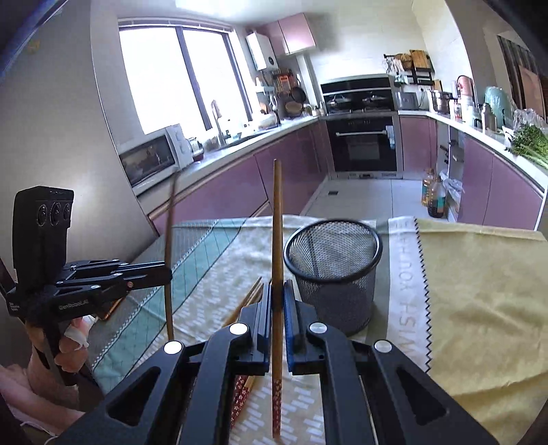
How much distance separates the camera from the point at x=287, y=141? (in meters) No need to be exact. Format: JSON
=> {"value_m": 1.5}
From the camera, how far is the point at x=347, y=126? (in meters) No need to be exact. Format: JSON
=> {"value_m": 2.0}
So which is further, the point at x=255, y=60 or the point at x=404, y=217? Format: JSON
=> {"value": "point at x=255, y=60"}
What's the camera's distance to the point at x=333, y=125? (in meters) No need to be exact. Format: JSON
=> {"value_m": 2.0}
